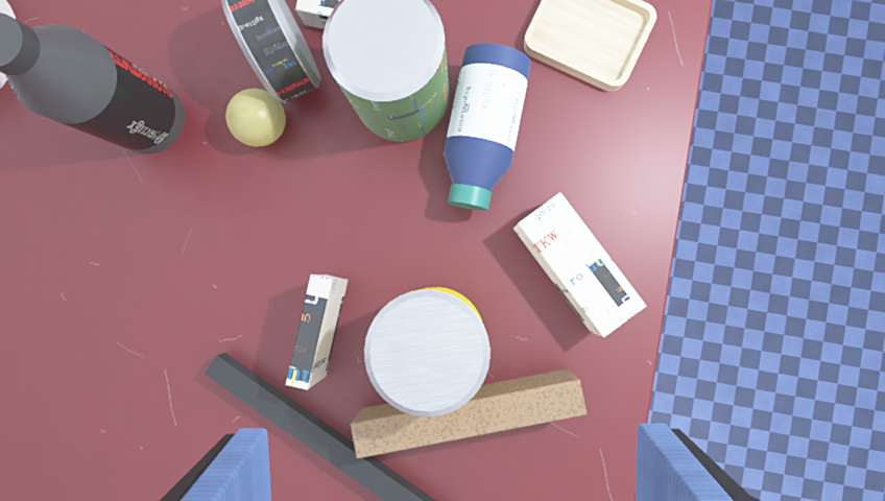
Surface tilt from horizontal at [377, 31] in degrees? about 0 degrees
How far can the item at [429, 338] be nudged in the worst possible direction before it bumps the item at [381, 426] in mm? about 7 mm
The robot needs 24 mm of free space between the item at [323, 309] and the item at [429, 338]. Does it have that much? yes
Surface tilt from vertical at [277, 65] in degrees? about 42 degrees
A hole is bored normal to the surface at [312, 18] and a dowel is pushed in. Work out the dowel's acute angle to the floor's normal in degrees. about 90 degrees
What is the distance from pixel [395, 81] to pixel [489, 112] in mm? about 84 mm
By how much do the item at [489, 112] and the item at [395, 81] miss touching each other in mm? about 6 mm
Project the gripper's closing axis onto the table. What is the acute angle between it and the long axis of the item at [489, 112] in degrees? about 78 degrees
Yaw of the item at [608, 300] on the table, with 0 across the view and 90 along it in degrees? about 54 degrees
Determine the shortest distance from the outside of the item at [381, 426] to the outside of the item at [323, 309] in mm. about 37 mm
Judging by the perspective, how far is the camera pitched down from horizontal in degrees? about 86 degrees
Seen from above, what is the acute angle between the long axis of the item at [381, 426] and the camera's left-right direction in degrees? about 11 degrees
